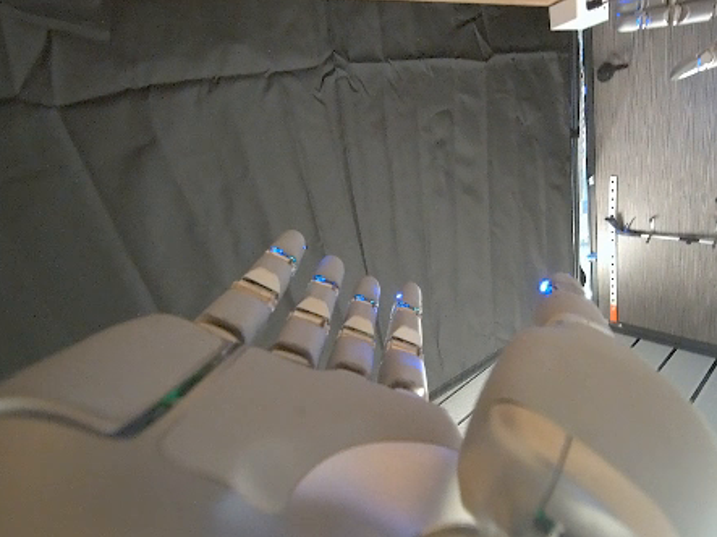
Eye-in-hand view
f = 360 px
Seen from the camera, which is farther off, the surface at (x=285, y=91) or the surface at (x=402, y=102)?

The surface at (x=402, y=102)

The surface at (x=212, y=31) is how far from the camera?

58.2 centimeters

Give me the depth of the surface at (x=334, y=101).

69.4 centimeters

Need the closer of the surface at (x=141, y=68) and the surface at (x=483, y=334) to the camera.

The surface at (x=141, y=68)

